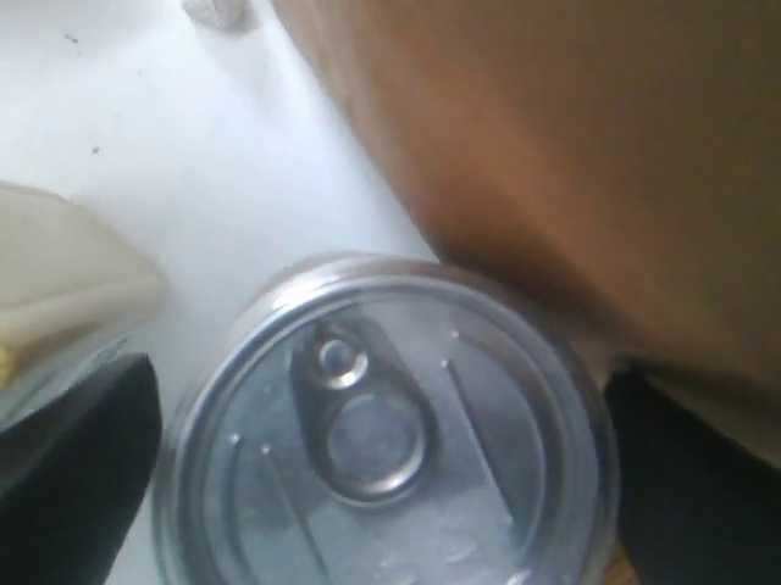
**Question:** Current distance from fingertips to the silver pull-tab lid near (391,427)?
**Answer:** Around 0.028 m

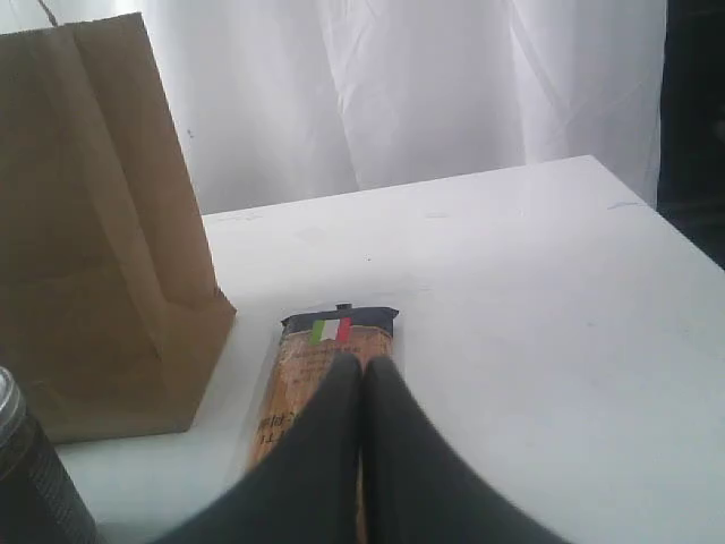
**Question:** Current distance from fingertips to the pasta pack near (323,353)?
**Answer:** Around 0.301 m

